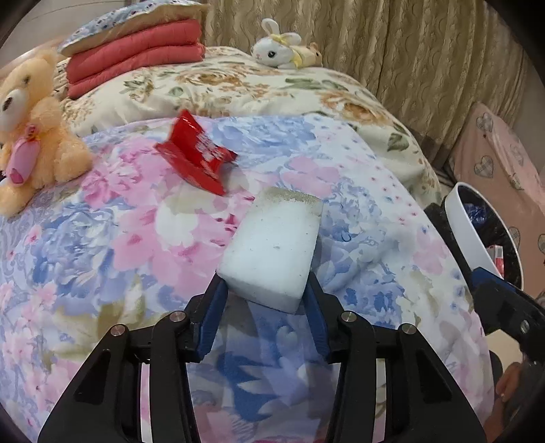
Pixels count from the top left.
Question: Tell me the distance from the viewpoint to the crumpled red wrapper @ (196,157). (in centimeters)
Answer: 16.3 cm

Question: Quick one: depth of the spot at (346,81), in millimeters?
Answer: 512 mm

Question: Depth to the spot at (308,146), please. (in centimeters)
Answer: 25.7 cm

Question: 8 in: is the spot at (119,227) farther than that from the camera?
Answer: no

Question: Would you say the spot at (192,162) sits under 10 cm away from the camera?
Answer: no

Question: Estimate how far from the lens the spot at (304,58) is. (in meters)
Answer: 0.601 m

